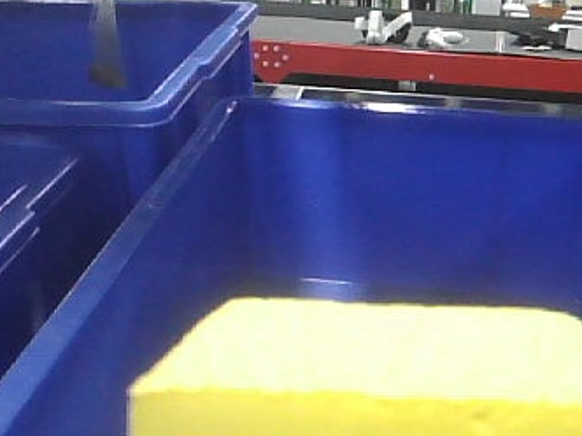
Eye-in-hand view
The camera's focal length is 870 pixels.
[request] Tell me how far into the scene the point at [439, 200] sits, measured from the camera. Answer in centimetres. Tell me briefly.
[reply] Around 72.1 cm.
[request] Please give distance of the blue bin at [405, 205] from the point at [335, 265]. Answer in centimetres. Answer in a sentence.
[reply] My estimate is 8.3 cm.
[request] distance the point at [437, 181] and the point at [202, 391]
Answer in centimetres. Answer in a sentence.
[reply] It's about 65.0 cm.
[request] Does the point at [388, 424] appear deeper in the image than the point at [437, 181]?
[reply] No
